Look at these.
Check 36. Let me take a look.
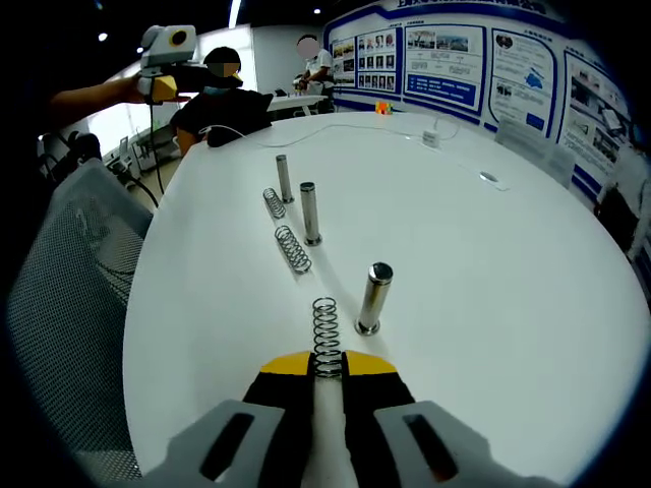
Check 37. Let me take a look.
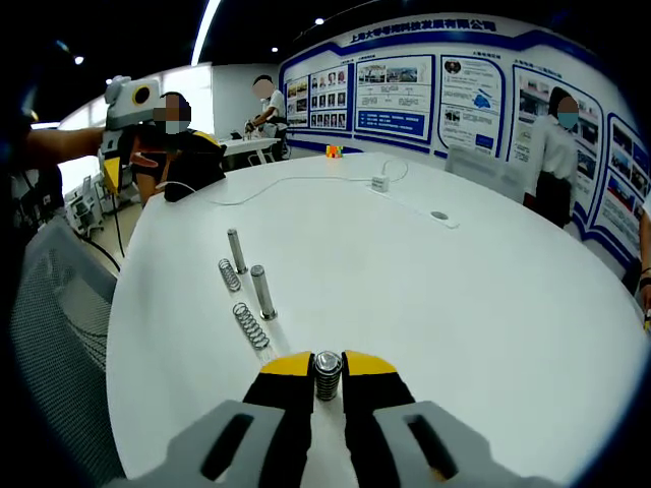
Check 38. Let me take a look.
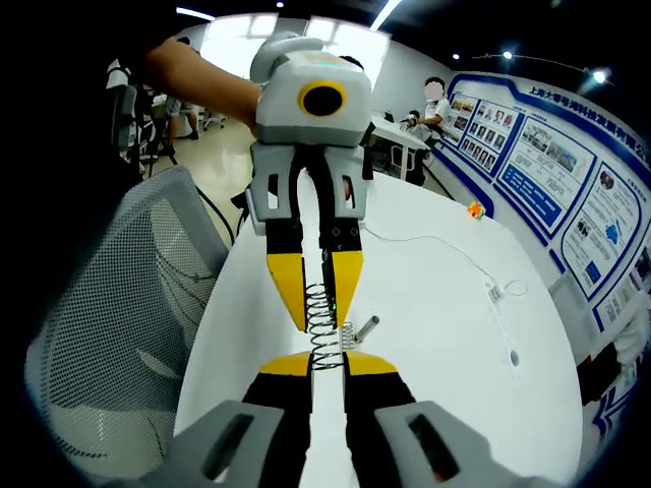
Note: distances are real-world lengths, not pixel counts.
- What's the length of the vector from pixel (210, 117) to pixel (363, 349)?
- roughly 461.1 centimeters
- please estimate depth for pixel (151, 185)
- roughly 18.2 centimeters
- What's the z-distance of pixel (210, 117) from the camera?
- roughly 310.6 centimeters
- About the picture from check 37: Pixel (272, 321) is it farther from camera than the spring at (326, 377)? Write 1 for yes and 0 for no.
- 1
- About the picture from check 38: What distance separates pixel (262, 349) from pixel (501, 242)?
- roughly 94.5 centimeters
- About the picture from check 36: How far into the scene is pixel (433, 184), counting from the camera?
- roughly 28.1 centimeters
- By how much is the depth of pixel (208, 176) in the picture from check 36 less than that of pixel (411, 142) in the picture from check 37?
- 169.7 centimeters
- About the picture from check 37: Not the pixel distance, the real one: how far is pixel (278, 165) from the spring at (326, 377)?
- roughly 80.7 centimeters
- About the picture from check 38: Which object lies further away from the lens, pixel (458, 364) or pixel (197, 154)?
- pixel (197, 154)
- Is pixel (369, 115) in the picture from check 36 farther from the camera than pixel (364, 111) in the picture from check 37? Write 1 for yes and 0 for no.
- 0
